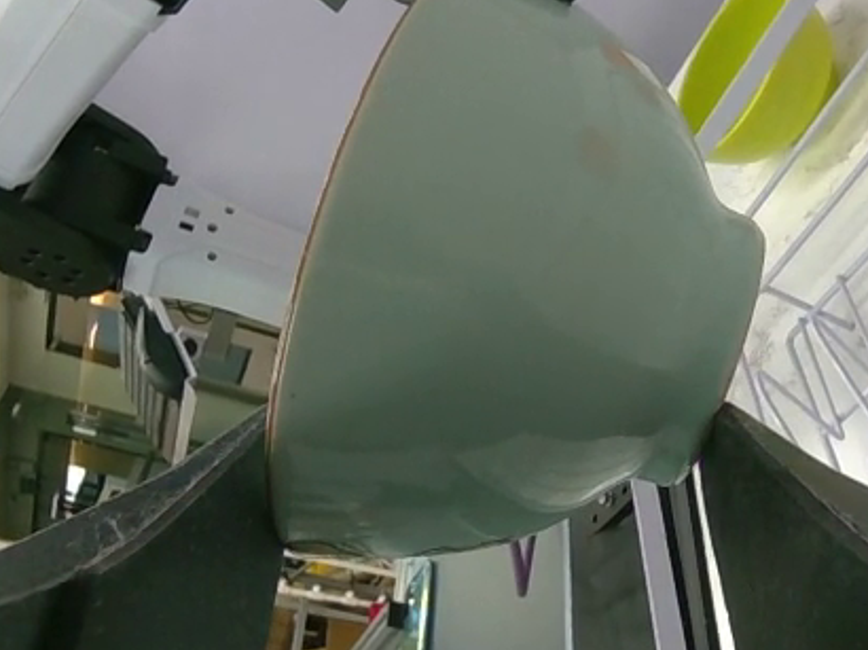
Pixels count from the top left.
Along the approach axis only, how far from the fingertips to the lime green bowl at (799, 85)? Round it. Reply in plain English.
The forward distance from the fingertips along the gripper's axis to the lime green bowl is 0.30 m.
So is the lime green bowl left of the fingers, or right of them? Reply in plain English.
To reach the lime green bowl, the hand has to go right.
